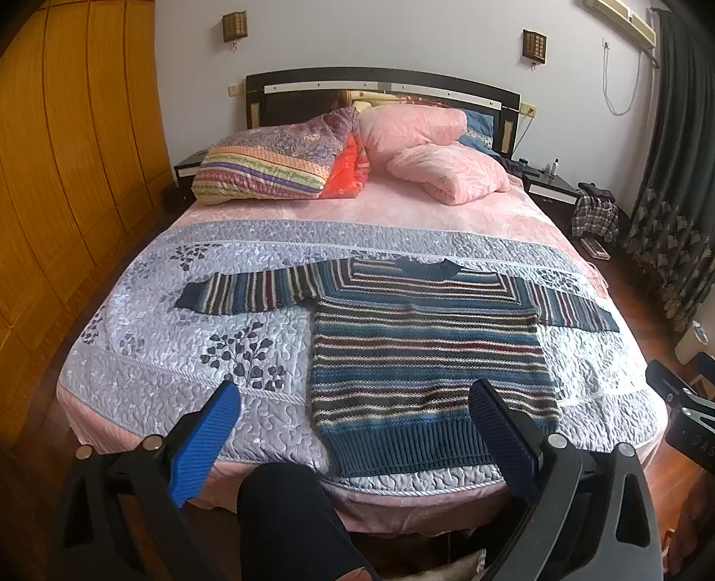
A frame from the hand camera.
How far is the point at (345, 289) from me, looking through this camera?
67.6 cm

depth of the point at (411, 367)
52.2 cm

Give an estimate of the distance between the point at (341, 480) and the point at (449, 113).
149.1 cm

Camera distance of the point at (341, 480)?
36.6 cm

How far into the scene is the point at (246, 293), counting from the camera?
66.4 cm

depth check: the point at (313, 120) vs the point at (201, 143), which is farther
the point at (201, 143)

